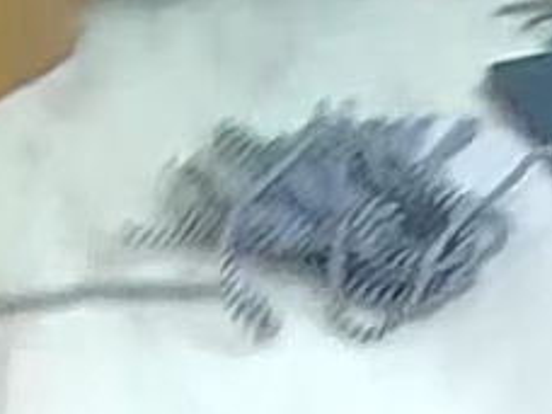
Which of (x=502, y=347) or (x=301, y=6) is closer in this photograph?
(x=502, y=347)

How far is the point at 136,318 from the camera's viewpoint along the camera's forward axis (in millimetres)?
579

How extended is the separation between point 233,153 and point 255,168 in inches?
0.60

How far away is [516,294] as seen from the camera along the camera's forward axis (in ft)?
1.862

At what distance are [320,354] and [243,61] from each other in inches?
11.40

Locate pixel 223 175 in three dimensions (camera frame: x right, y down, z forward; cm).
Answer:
(-2.4, -1.4, 64.2)

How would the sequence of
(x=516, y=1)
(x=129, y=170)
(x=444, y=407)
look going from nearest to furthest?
1. (x=444, y=407)
2. (x=129, y=170)
3. (x=516, y=1)

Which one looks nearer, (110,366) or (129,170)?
(110,366)

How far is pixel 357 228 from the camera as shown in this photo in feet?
1.965

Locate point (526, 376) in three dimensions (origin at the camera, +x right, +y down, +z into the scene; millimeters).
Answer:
(100, 68, 535)

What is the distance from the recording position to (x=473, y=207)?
0.601 metres

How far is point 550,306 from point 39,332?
213mm

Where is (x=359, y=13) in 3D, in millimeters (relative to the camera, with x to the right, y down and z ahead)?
(51, -118, 841)

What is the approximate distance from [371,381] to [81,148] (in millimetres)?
230

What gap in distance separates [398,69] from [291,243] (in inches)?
9.32

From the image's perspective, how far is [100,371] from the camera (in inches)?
21.99

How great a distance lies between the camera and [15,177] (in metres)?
0.662

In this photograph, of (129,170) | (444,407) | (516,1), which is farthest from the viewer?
(516,1)

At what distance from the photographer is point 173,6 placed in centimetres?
81.5

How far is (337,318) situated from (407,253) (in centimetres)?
4.6

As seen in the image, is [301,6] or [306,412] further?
[301,6]

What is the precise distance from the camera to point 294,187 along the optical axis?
63.6cm

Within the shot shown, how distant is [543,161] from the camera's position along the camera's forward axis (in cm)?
62.5
